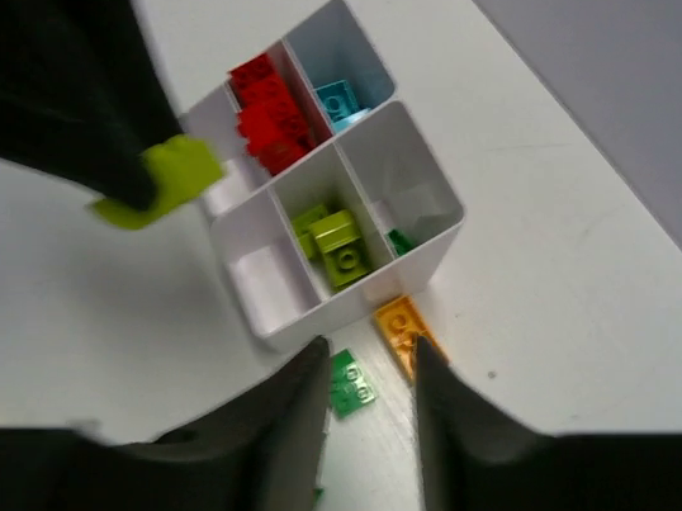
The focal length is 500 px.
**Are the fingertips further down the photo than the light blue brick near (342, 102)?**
yes

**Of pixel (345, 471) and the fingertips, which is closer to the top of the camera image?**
the fingertips

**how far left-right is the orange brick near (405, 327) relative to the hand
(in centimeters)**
right by 1.5

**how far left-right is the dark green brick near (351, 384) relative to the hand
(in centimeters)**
left by 2.5

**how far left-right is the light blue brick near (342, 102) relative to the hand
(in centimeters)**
left by 3.5

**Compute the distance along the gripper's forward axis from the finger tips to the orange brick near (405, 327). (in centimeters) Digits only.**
14.3

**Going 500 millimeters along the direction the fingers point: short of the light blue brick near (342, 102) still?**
no

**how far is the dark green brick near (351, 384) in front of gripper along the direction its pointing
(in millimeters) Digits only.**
101

